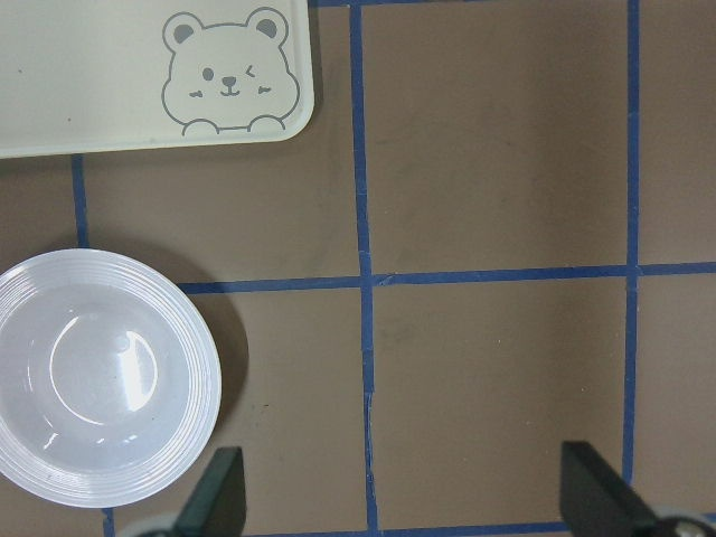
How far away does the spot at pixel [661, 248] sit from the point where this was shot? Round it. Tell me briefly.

Roughly 18 inches from the viewpoint.

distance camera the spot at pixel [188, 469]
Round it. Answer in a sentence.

I'd estimate 19 inches.

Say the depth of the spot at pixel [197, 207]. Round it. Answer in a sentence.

It's 18 inches away.

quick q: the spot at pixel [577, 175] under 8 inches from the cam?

no

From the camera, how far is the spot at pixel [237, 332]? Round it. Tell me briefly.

18 inches, roughly.

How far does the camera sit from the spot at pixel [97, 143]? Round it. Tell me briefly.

Roughly 18 inches from the viewpoint.

